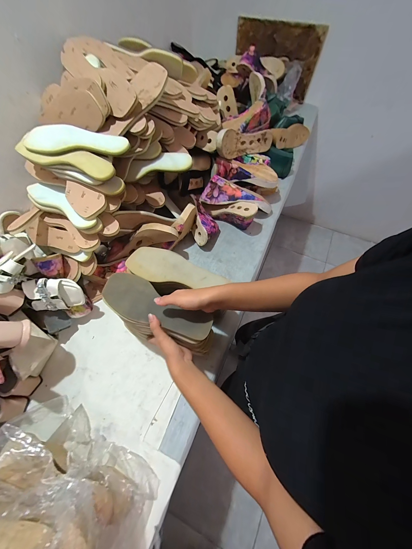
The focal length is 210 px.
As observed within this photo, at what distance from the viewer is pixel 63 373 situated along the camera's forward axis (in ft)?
1.749

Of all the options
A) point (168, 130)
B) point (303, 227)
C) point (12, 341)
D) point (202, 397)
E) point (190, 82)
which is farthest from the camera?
point (303, 227)

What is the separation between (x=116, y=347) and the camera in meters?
0.549

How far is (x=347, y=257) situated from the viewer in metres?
1.501

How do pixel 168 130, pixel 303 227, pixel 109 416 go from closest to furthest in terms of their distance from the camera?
pixel 109 416
pixel 168 130
pixel 303 227

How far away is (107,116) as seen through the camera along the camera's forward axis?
47.0 centimetres

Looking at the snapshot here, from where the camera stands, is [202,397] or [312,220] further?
[312,220]

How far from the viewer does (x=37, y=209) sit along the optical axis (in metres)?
0.533

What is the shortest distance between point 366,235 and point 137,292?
7.327ft

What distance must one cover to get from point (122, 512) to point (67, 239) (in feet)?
1.930

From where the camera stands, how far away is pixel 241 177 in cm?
68.1

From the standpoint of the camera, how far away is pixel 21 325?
0.414m

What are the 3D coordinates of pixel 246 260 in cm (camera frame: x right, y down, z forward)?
(13.0, -4.6, 65.0)

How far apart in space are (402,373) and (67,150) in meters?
0.719

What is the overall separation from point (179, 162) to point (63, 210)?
12.41 inches

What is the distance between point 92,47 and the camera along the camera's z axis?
0.547m

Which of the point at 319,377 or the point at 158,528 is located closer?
the point at 319,377

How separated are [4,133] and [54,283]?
1.437 feet

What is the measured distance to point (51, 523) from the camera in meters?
0.279

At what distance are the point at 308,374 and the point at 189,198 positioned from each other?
23.81 inches

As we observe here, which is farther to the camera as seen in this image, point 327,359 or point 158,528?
point 158,528

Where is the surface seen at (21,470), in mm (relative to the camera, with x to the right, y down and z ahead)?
(-301, 320, 335)

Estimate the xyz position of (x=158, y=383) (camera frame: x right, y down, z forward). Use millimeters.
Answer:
(-118, 269, 507)
